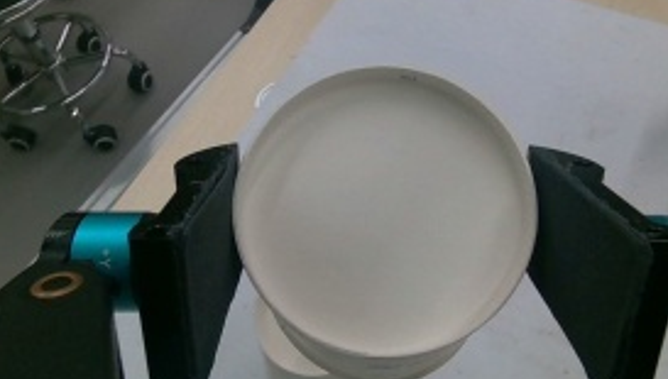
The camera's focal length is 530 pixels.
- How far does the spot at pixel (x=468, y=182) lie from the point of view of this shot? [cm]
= 9.0
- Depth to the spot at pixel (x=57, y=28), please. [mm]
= 1461
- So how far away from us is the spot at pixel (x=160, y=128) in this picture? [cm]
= 132.1
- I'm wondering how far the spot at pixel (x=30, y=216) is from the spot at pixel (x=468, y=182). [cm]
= 137.8
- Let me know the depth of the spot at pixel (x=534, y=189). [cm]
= 8.9
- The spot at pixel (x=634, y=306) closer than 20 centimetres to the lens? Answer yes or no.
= Yes
